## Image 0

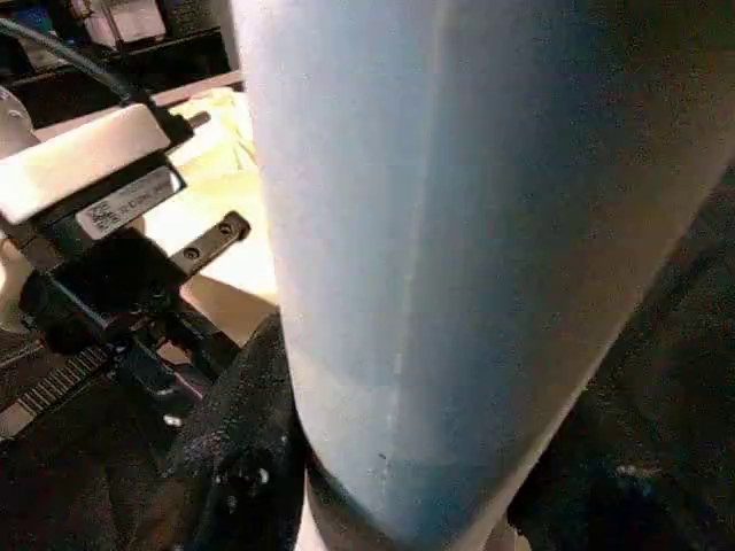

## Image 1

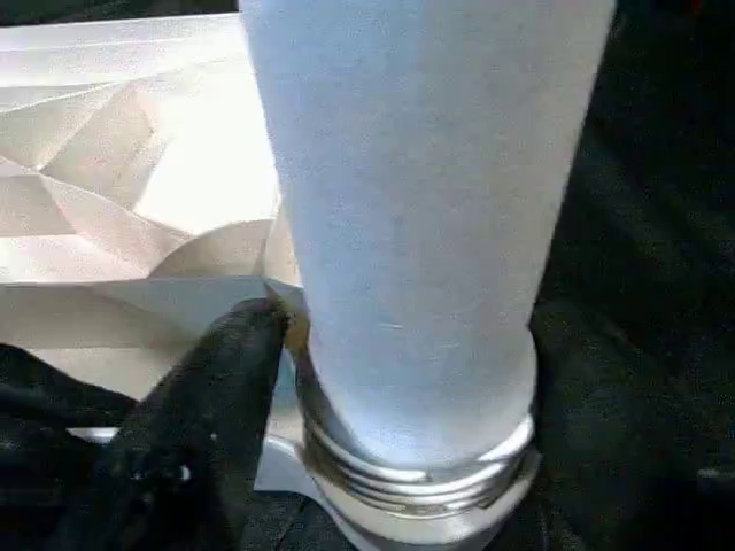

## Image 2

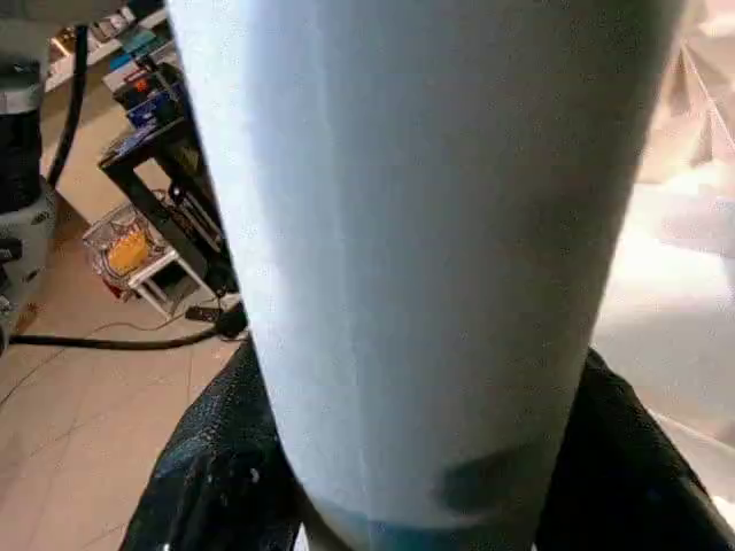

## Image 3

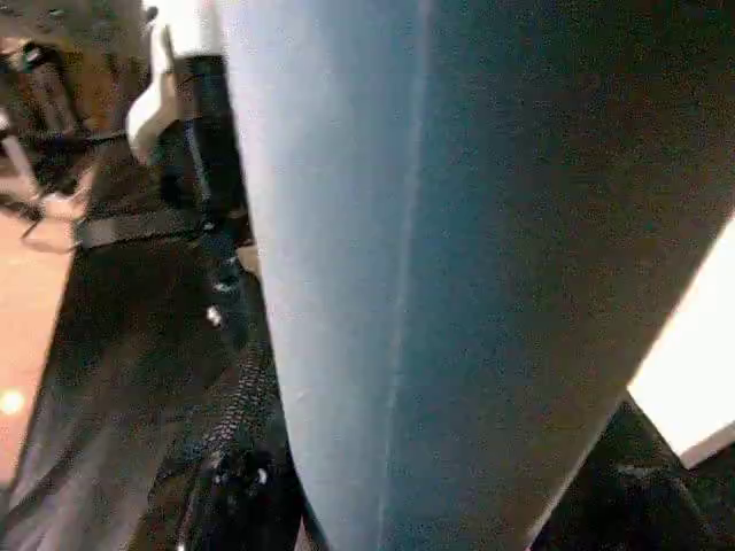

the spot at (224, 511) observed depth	6.4 cm
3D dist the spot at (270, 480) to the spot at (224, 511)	1.0 cm
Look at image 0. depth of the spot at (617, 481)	6.7 cm
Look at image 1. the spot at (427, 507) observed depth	8.8 cm
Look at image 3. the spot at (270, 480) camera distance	7.2 cm
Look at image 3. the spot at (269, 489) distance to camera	7.2 cm
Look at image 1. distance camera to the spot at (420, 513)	8.9 cm
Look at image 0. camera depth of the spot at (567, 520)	7.3 cm
